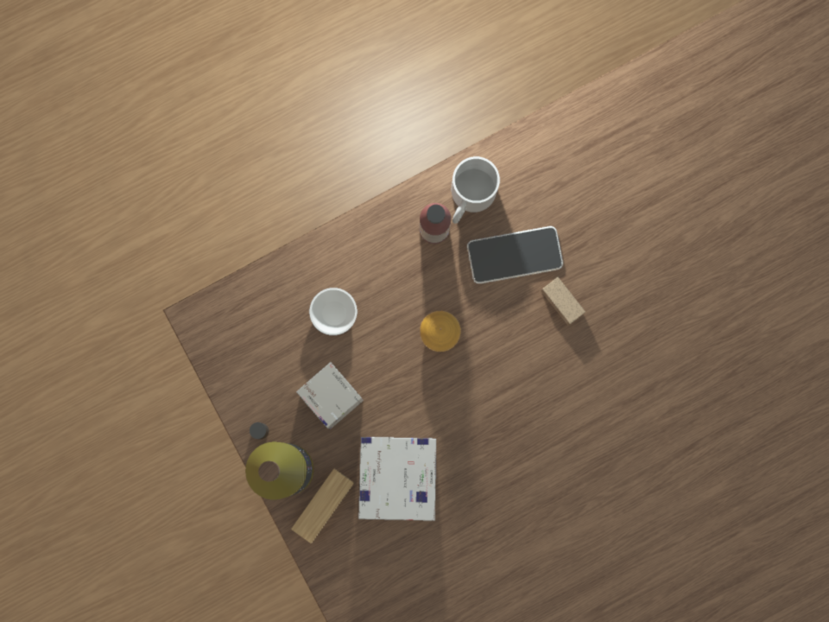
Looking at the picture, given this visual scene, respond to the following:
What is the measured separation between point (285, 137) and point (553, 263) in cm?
88.7

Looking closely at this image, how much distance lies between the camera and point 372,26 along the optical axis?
116.48 inches

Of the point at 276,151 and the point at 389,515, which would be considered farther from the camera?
the point at 276,151

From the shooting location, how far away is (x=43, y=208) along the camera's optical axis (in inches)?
114.58

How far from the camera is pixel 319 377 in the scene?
2184mm

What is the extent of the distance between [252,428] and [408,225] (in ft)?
1.446

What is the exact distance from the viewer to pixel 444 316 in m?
2.223

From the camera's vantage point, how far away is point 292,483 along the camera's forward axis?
2.001 metres

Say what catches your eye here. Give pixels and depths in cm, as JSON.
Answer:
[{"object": "phone", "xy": [515, 255], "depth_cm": 228.4}, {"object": "mug", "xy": [474, 186], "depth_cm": 230.2}]

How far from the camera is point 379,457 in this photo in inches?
85.58

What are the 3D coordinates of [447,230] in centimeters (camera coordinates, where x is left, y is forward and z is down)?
(-5.6, 221.7, -13.6)

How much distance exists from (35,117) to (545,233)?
4.208ft

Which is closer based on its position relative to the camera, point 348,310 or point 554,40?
point 348,310

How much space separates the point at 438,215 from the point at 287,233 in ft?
2.694

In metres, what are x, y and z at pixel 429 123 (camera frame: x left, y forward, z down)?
(-0.034, 2.934, -0.417)

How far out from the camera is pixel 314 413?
217.8 centimetres

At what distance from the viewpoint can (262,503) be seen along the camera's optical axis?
2840 millimetres

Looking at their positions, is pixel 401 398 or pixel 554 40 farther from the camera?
pixel 554 40
